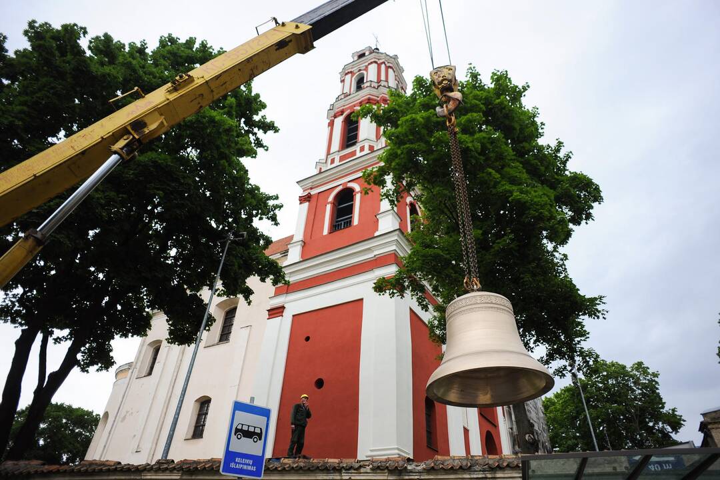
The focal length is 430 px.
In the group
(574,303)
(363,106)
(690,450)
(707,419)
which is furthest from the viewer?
(707,419)

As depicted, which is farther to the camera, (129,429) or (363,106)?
(129,429)

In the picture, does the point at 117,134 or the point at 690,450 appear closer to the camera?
the point at 690,450

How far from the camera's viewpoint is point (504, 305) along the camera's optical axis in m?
4.11

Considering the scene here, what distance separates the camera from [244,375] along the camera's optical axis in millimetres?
16500

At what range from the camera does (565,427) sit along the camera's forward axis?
35.5 m

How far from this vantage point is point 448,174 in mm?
9836

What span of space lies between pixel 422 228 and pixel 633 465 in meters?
8.46

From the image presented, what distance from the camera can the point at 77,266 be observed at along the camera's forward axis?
9.81m

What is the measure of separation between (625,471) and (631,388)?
32.5 m

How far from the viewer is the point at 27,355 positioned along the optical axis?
9461 mm

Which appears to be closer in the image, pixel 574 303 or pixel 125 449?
pixel 574 303

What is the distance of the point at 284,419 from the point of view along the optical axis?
13352 mm

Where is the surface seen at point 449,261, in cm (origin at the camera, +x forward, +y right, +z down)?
(923, 189, 46)

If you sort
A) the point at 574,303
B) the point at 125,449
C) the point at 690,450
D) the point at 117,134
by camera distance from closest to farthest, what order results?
the point at 690,450
the point at 117,134
the point at 574,303
the point at 125,449

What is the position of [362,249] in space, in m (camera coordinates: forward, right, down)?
(15.52, 0.08, 0.35)

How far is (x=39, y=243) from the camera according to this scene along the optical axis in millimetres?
5141

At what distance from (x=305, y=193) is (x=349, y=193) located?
2.26 m

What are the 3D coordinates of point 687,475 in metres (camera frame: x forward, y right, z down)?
(3.26, 2.46, 1.77)

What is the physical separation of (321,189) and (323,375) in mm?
8748

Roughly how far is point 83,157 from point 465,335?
5608 millimetres

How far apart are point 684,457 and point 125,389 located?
2218 cm

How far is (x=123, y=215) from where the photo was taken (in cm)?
948
